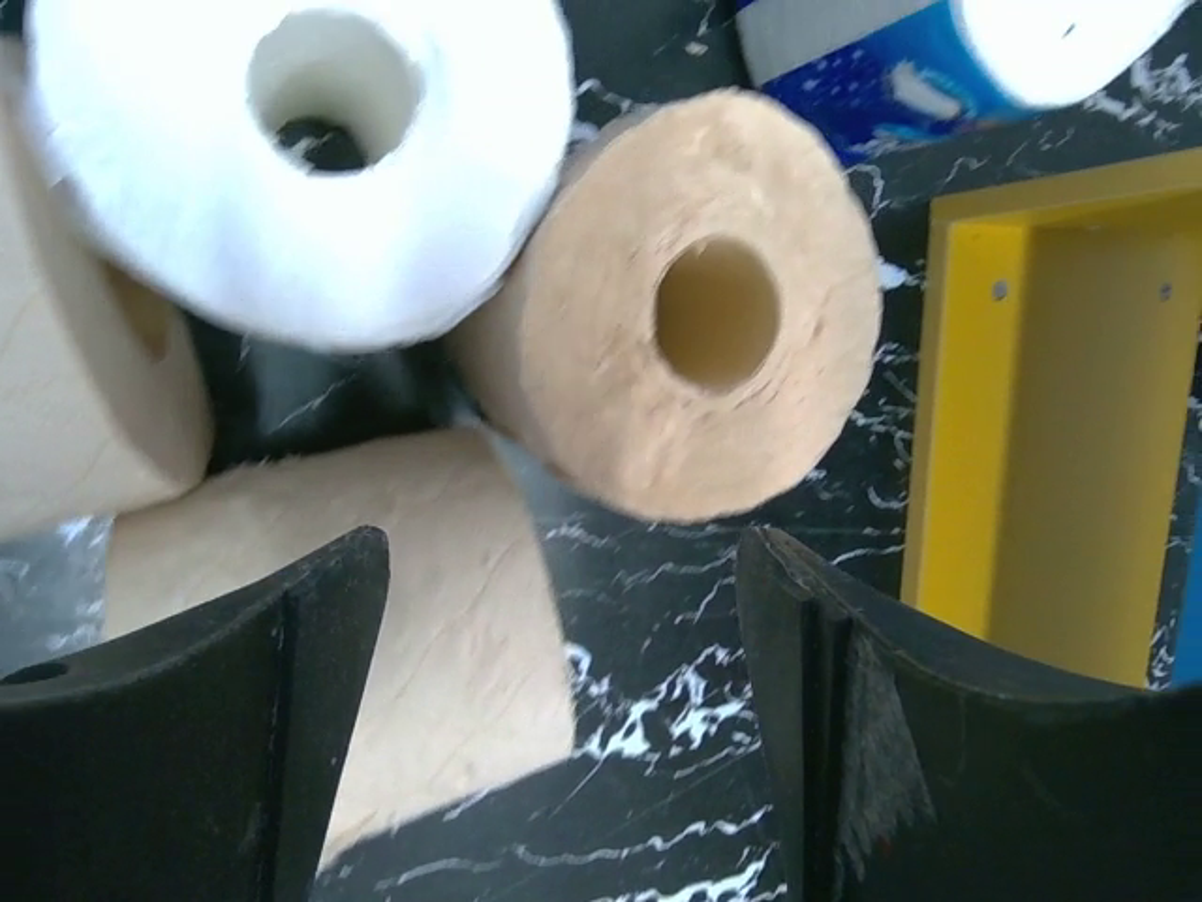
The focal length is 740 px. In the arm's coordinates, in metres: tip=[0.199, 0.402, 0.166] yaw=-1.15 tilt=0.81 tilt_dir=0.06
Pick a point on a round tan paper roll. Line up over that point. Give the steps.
Round tan paper roll: at (414, 602)
Where the gripper would land: (490, 490)
Offset right in the image ≈ -0.023 m
Offset up in the image ≈ -0.026 m
Image right, in the arm's axes = (cos(yaw), sin(yaw)) = (cos(-1.15), sin(-1.15)) = (0.408, -0.913)
Image up, in the arm's axes = (-sin(yaw), cos(yaw)) = (0.913, 0.408)
Move = offset right · image right + offset up · image up = -0.023 · (0.408, -0.913) + (-0.026) · (0.913, 0.408) = (-0.033, 0.010) m
New position = tip + move = (0.199, 0.402) + (-0.033, 0.010) = (0.166, 0.412) m
Length of the move = √((-0.033)² + 0.010²) = 0.034 m
Lined up before the move (within 0.02 m)? 0.034 ≥ 0.02, so no
